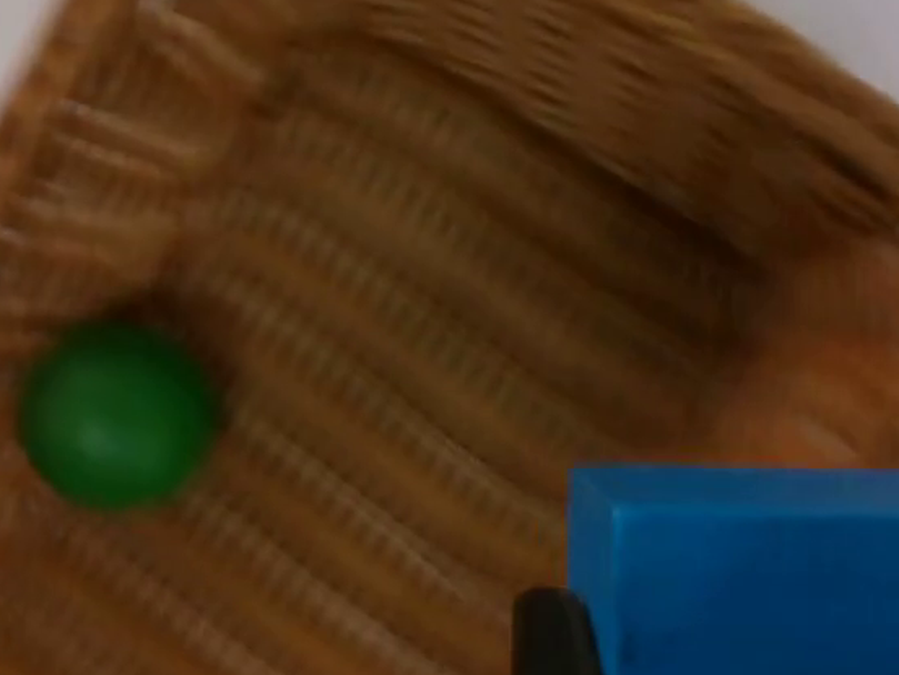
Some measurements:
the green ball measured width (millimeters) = 41
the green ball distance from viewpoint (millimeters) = 213
